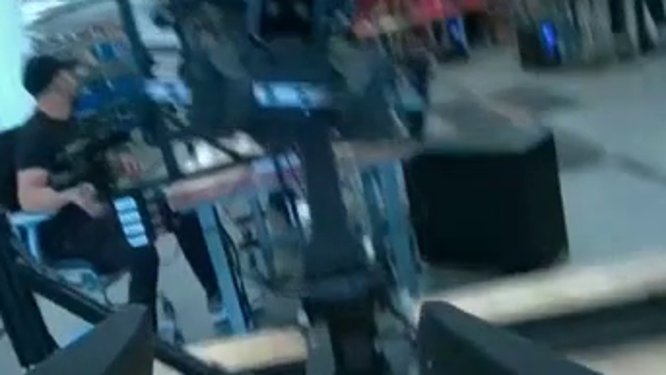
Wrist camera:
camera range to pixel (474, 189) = 258.0 centimetres
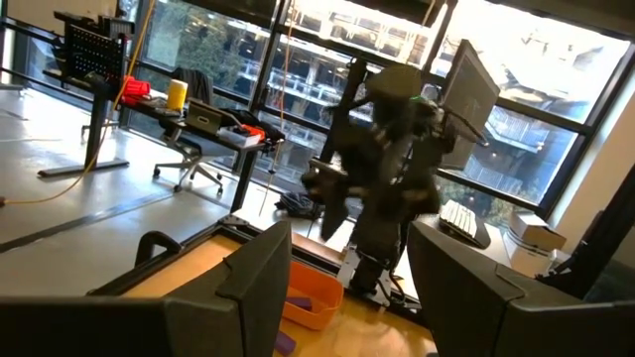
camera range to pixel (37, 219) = 198.4 centimetres
